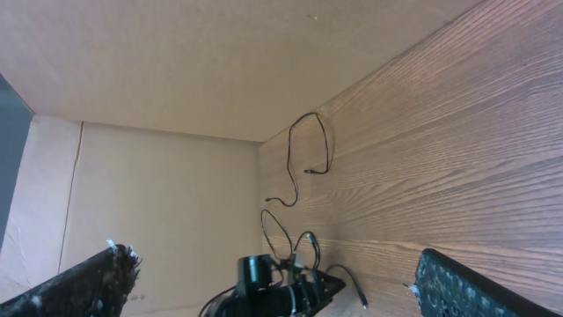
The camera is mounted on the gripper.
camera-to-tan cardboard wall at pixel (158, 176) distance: 104.7 cm
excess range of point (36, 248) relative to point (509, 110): 43.8 cm
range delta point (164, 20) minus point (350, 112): -24.0 cm
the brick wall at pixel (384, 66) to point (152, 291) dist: no brick wall in this image
